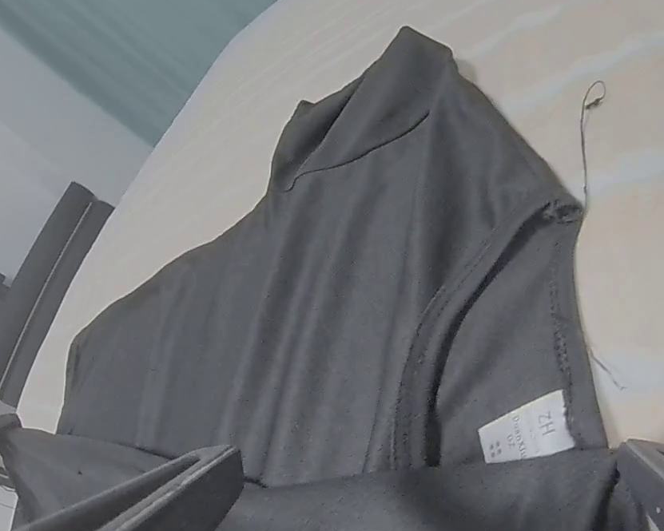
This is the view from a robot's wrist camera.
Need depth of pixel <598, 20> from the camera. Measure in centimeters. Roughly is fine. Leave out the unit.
18
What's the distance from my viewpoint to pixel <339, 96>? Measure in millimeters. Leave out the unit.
320
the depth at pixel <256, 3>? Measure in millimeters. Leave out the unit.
1570
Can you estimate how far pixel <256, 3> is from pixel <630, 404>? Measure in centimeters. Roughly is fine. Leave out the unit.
190
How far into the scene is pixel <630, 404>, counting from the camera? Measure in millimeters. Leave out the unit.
99
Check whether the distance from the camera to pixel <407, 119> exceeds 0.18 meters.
yes
